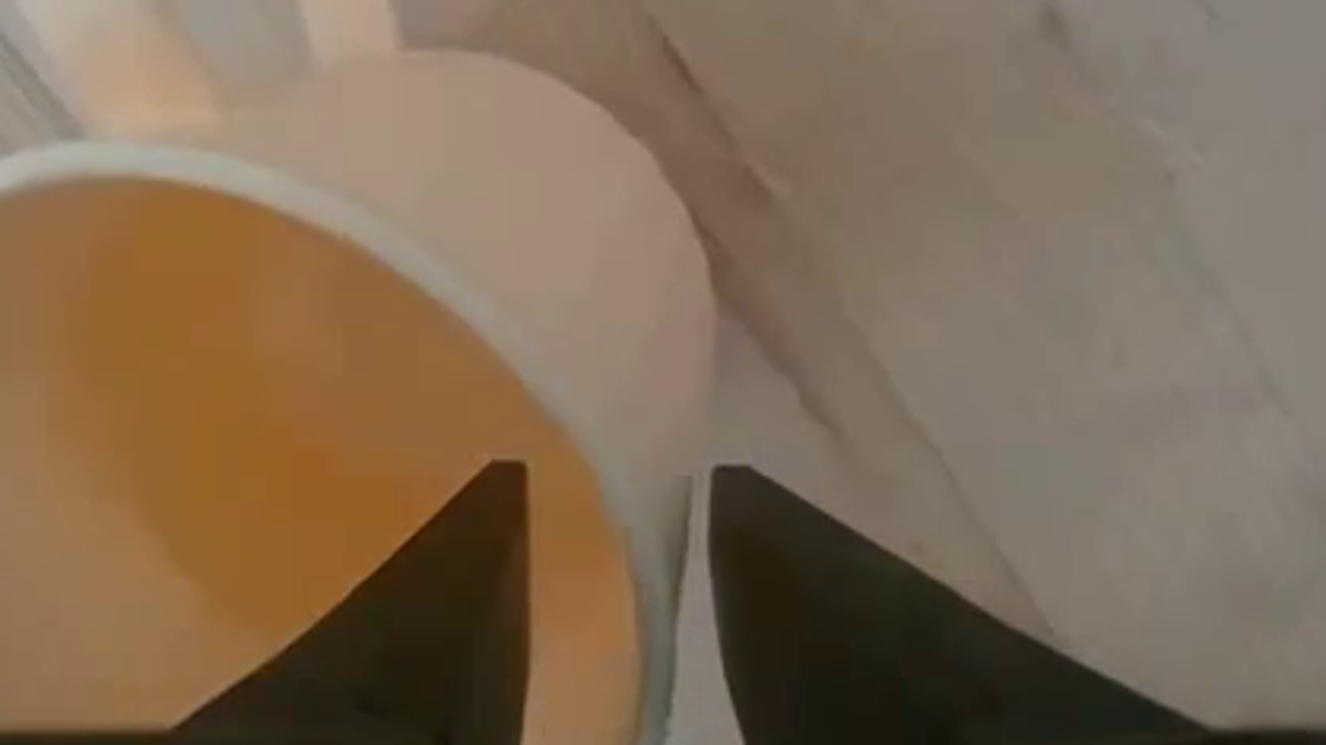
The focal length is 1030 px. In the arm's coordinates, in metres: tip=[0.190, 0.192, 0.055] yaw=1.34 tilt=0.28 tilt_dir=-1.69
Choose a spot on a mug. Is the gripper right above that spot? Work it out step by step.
Mug: at (264, 369)
Going straight down, the gripper lands at: (720, 298)
Error right in the image ≈ -0.068 m
Error up in the image ≈ -0.009 m
Image right, in the arm's axes = (cos(yaw), sin(yaw)) = (cos(1.34), sin(1.34)) = (0.229, 0.973)
Image up, in the arm's axes = (-sin(yaw), cos(yaw)) = (-0.973, 0.229)
Move = error right * image right + error up * image up = -0.068 * (0.229, 0.973) + (-0.009) * (-0.973, 0.229) = (-0.007, -0.068) m
Target = tip + move = (0.190, 0.192) + (-0.007, -0.068) = (0.183, 0.124) m
Distance to move = sqrt((-0.007)^2 + (-0.068)^2) = 0.068 m
Lined up (within 0.02 m)? 0.068 >= 0.02, so no
